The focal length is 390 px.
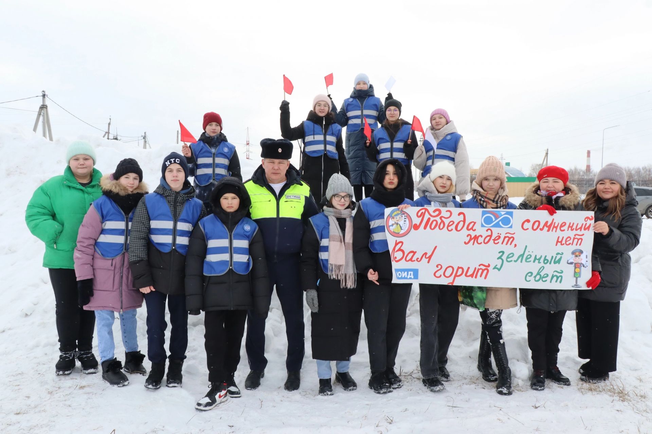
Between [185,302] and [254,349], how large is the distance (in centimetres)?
89

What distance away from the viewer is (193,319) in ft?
17.6

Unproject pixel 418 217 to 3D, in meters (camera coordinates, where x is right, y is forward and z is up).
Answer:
(0.93, 3.97, 0.00)

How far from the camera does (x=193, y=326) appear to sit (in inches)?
210

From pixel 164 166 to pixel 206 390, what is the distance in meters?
2.37

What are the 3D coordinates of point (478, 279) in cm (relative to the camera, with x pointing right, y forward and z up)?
(155, 400, -63)

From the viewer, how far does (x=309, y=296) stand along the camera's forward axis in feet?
13.1

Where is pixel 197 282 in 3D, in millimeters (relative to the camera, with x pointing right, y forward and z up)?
(-1223, 3746, -622)

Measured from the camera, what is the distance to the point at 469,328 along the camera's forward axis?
17.0 ft

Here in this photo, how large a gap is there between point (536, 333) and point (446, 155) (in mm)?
2675

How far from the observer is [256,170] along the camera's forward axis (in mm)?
4223

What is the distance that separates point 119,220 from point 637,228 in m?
5.24

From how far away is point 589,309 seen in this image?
426cm

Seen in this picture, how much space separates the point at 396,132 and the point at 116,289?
13.9 feet

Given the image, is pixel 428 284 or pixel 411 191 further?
pixel 411 191

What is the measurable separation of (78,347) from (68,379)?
362 mm

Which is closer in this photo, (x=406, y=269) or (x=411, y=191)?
(x=406, y=269)

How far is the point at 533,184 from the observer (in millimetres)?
4285

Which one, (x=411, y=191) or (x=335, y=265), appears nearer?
(x=335, y=265)

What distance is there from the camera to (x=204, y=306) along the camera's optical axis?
3.79 metres

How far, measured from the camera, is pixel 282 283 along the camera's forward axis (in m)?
4.12
